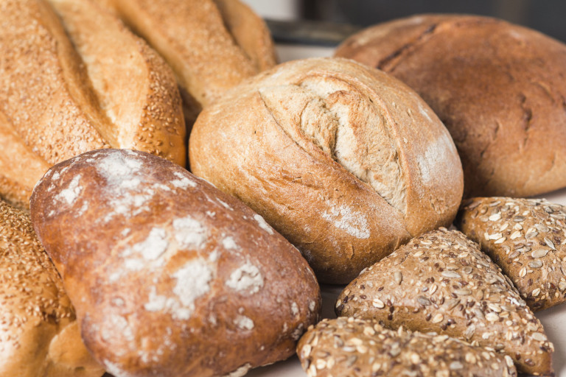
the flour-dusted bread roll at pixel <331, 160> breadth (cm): 15.5
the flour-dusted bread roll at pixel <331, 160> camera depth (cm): 43.7
